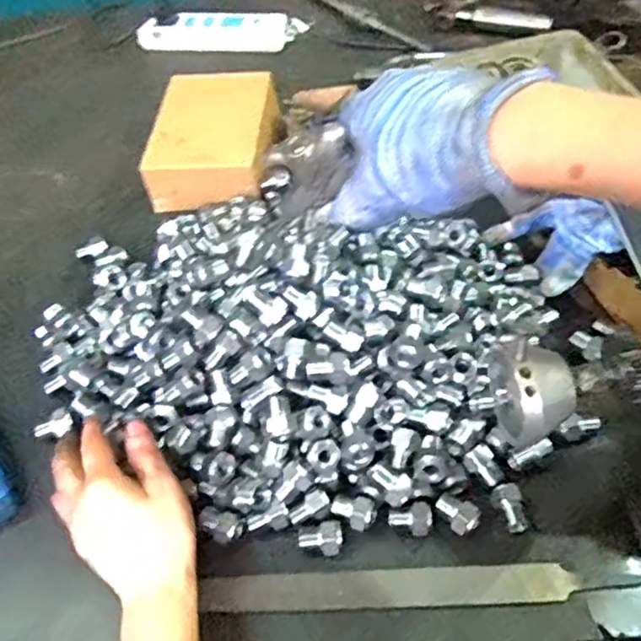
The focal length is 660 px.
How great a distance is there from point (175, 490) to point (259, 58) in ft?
2.232

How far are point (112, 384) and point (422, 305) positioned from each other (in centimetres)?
26.0

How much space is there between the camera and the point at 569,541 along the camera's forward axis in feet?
1.472

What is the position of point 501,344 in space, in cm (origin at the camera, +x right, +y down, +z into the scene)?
(13.9, 1.8, 50.9)

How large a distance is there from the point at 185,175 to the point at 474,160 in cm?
44.4

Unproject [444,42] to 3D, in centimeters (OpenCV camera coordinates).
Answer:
(16.4, -36.6, 87.3)

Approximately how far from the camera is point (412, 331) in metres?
0.482

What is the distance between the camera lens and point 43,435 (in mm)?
521

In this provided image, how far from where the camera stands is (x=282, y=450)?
1.542 feet

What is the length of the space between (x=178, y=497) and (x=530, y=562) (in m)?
0.237

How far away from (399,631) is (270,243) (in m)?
0.291

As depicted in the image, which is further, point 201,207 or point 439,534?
point 201,207

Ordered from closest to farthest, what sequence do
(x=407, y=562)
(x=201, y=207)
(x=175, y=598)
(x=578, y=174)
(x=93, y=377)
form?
(x=578, y=174) → (x=175, y=598) → (x=407, y=562) → (x=93, y=377) → (x=201, y=207)

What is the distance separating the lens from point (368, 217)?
0.331 metres

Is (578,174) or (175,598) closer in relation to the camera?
(578,174)

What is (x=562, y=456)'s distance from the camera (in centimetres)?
47.6

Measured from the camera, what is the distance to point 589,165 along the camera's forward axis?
268mm

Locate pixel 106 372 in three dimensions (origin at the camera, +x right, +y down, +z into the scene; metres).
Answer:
(-0.177, 0.043, 0.548)

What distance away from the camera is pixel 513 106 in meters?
0.285

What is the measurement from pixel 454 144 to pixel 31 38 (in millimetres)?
968

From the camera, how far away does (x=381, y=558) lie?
0.450 m

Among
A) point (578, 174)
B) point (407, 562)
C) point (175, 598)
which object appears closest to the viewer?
point (578, 174)
